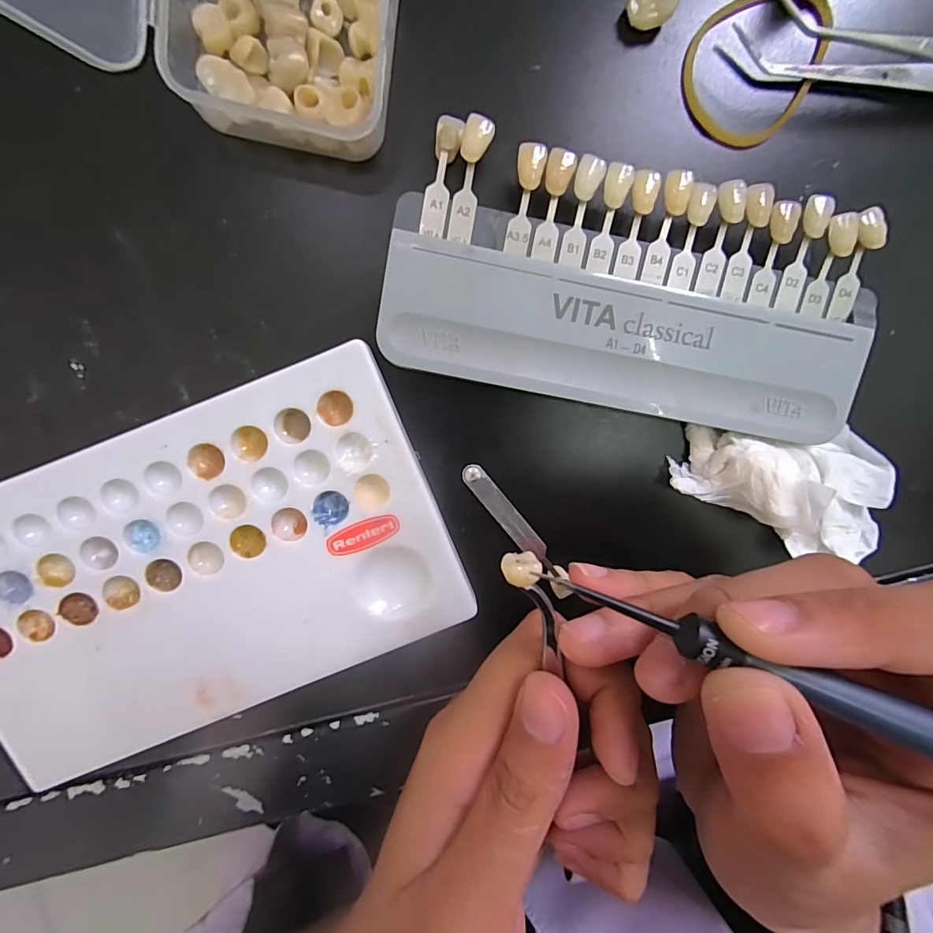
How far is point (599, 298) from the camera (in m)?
0.13
